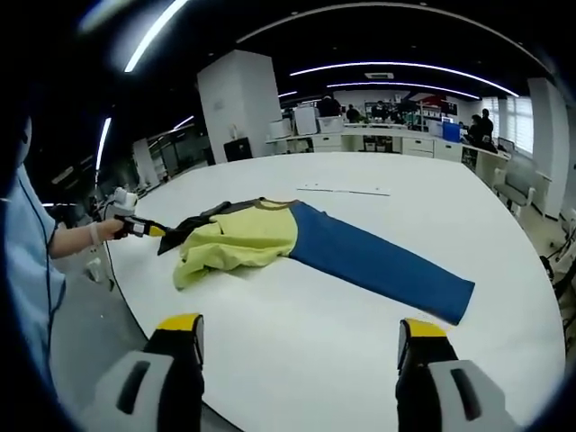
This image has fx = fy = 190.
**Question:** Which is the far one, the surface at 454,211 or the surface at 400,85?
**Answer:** the surface at 400,85

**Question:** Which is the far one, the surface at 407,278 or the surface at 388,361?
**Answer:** the surface at 407,278

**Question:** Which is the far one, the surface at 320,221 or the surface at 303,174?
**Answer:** the surface at 303,174

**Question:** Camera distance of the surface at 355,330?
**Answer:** 19.7 centimetres

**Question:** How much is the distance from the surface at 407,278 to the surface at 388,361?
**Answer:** 12.9 centimetres

